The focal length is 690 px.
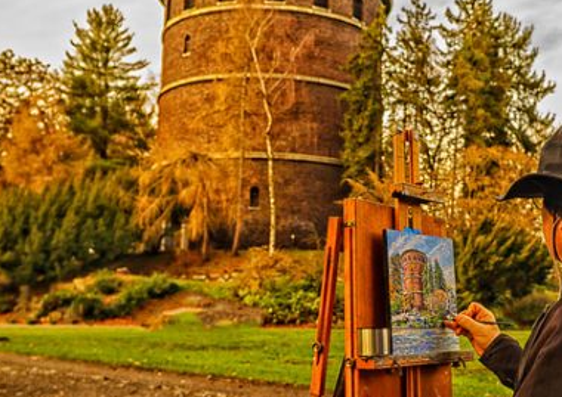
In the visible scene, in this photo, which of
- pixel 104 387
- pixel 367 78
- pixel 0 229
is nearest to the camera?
pixel 104 387

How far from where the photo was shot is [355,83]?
33649mm

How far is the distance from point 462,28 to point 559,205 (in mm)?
28445

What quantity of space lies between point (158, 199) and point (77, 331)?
9910 millimetres

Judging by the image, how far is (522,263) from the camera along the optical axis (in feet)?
61.7

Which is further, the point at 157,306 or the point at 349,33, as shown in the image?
the point at 349,33

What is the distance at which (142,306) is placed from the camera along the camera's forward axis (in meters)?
22.3

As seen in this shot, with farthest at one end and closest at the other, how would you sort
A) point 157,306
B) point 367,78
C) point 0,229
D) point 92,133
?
point 92,133 → point 367,78 → point 0,229 → point 157,306

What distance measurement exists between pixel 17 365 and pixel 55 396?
3.40 meters

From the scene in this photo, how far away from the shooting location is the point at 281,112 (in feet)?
113

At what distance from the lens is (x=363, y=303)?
2980mm

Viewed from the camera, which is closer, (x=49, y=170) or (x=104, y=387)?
(x=104, y=387)

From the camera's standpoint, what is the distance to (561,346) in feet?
4.78

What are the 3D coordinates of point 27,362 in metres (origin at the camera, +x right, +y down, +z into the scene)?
(-4.70, 3.06, 13.09)

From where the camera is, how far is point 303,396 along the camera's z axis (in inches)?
367

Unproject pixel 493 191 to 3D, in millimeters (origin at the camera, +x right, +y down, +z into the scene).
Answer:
(6655, -239, 21070)

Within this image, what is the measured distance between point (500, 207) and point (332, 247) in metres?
18.5

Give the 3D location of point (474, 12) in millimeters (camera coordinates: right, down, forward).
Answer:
(8117, -7839, 28571)

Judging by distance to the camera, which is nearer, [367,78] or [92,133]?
[367,78]

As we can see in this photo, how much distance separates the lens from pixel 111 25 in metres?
44.9

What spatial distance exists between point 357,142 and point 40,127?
18.1 meters

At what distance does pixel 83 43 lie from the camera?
44.0m

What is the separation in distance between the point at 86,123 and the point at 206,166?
575 inches
